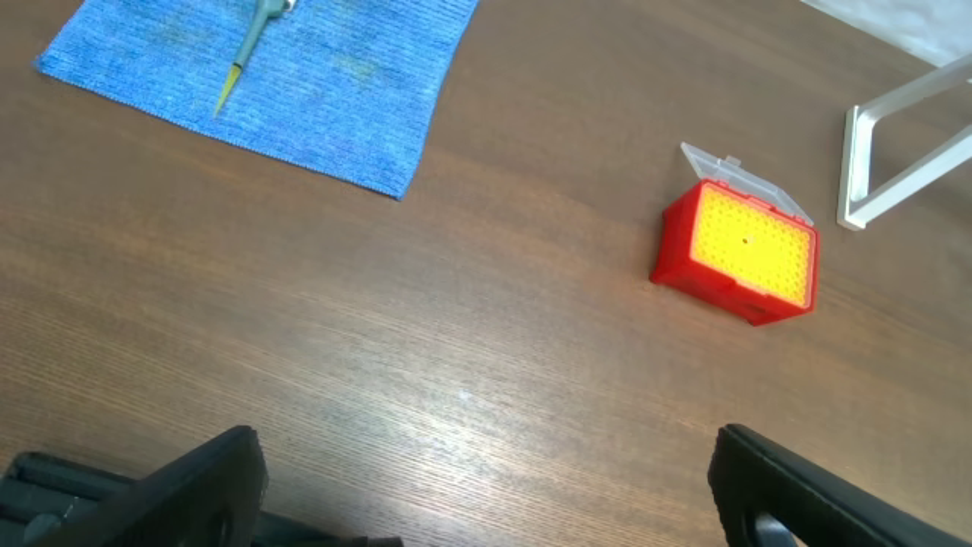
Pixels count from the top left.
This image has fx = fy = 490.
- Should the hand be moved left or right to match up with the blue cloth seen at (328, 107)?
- Left.
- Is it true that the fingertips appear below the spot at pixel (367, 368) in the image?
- Yes.
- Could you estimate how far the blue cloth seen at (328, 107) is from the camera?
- 42.6cm.
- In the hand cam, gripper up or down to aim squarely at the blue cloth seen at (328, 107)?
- Up.
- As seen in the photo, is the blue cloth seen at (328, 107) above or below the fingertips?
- Above.
